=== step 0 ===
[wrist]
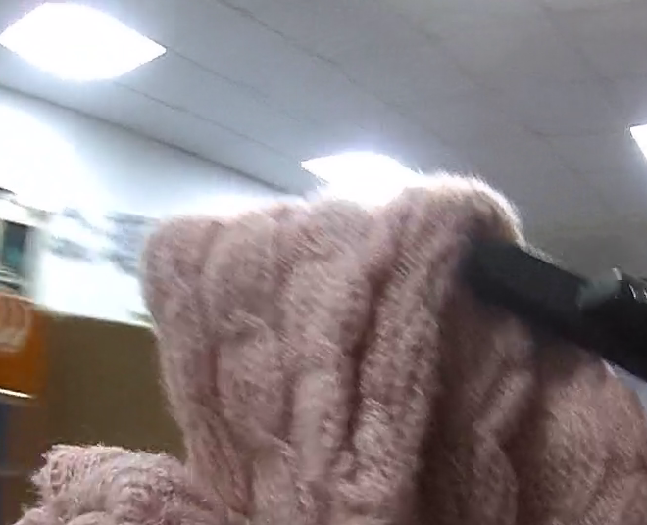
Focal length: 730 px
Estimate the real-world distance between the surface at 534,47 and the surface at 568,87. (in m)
Around 0.41 m
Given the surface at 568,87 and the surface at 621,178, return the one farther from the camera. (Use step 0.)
The surface at 621,178
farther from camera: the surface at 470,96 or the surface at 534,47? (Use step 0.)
The surface at 470,96
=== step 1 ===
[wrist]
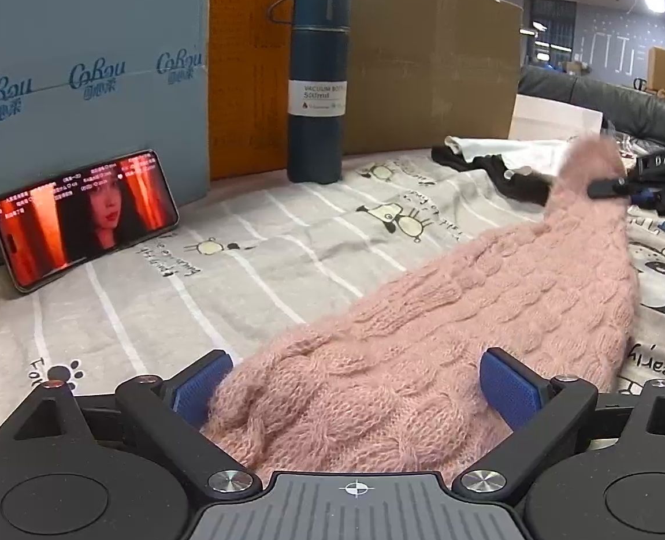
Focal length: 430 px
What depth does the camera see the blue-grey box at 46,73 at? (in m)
Around 0.25 m
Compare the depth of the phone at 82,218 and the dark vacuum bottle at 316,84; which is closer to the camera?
The phone
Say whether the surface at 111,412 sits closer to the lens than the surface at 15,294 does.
Yep
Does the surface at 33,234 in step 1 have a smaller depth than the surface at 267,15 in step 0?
Yep
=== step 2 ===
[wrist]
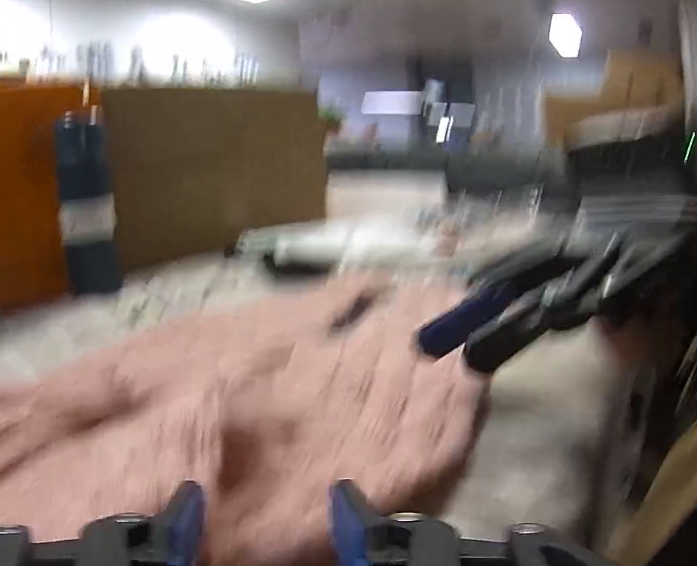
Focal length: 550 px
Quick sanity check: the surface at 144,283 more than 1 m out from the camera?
Nope
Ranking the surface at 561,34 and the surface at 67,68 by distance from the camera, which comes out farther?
The surface at 561,34
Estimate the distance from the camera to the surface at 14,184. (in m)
Around 0.57 m
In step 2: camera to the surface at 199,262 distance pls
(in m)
Around 0.83 m
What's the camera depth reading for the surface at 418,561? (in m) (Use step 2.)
Around 0.08 m
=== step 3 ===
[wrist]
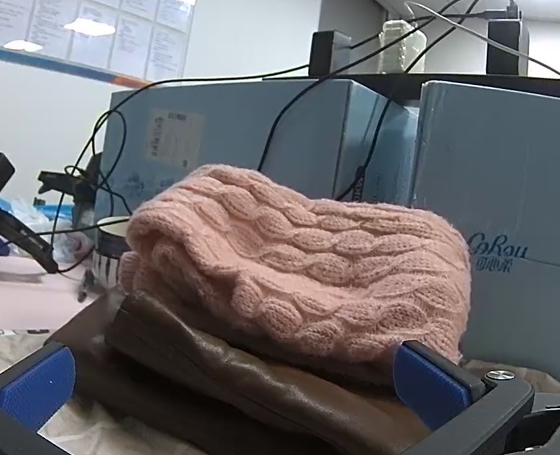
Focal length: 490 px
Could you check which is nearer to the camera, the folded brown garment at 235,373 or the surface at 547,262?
The folded brown garment at 235,373
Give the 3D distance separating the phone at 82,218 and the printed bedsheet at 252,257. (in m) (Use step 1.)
Around 0.15 m
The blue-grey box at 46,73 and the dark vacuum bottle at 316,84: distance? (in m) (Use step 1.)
Around 0.28 m
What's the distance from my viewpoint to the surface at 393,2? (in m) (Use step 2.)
Around 5.21 m
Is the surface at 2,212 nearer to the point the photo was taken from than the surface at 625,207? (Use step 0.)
Yep
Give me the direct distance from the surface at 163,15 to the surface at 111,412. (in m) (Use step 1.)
Around 0.36 m
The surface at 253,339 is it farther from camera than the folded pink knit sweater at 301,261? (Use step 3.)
Nope
